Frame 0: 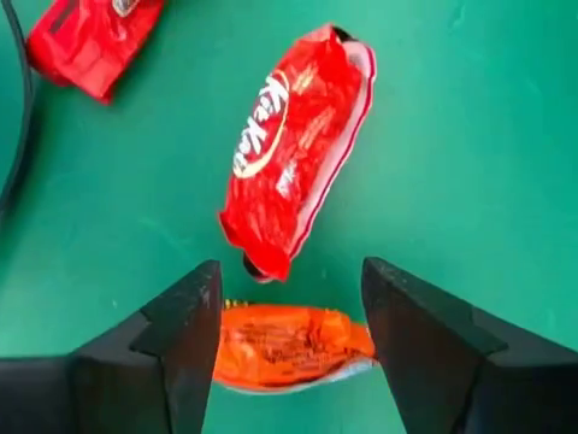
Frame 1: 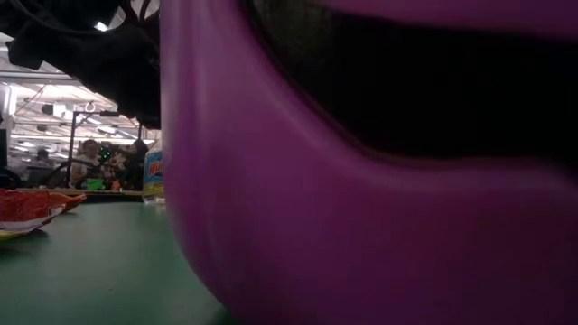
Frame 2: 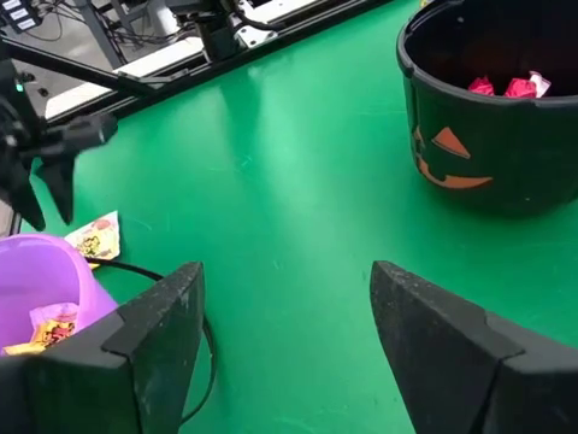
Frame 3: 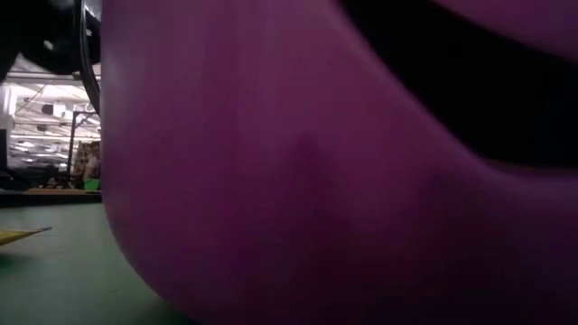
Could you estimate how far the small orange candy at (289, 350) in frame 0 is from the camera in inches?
approx. 4.6 inches

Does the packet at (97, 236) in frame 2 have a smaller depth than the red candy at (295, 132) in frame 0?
no

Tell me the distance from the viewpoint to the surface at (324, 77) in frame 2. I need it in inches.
approx. 21.4 inches

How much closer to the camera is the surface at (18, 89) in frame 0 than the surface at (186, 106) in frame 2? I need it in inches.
17.3 inches

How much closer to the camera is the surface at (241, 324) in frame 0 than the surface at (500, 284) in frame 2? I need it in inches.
7.8 inches

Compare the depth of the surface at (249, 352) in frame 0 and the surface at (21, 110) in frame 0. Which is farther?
the surface at (21, 110) in frame 0

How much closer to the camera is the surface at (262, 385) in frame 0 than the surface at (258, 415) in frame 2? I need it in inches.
6.8 inches

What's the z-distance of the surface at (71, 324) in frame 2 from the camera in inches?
approx. 11.5 inches

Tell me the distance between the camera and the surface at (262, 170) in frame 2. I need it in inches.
approx. 17.9 inches

